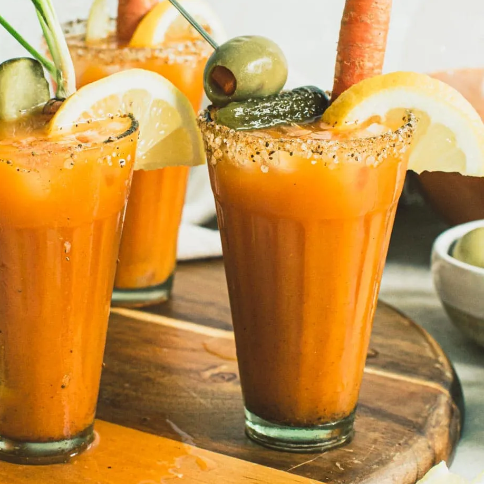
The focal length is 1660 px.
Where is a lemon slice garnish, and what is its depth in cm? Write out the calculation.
Position in the image: (149, 113)
Endpoints: (71, 94), (200, 138)
Span in pixels = √((200 − 71)² + (138 − 94)²) = 136 px
Actual span ≈ 5.9 cm
Depth = focal length × actual span ÷ span in pixels = 1660 × 5.9 ÷ 136 = 72.0 cm
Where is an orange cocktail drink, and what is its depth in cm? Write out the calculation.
Position in the image: (36, 271)
Endpoints: (34, 462), (39, 117)
Span in pixels = √((39 − 34)² + (462 − 117)²) = 345 px
Actual span ≈ 13.8 cm
Depth = focal length × actual span ÷ span in pixels = 1660 × 13.8 ÷ 345 = 66.4 cm
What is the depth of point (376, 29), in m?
0.676
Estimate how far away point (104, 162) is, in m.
0.649
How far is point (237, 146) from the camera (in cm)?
65.6
